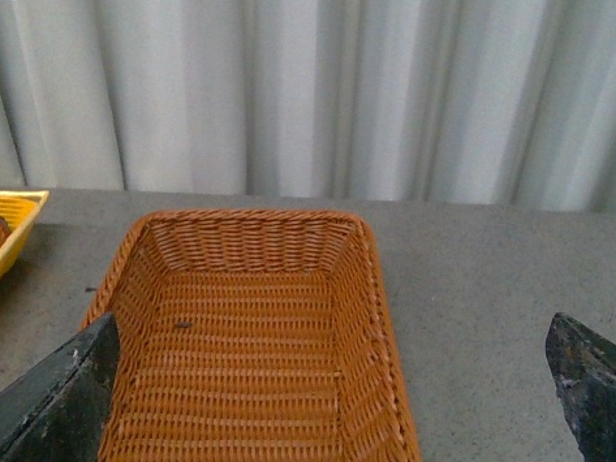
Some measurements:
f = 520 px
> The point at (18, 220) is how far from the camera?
About 22.8 inches
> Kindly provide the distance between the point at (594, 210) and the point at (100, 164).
About 27.2 inches
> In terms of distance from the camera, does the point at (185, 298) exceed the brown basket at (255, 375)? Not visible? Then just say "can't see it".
Yes
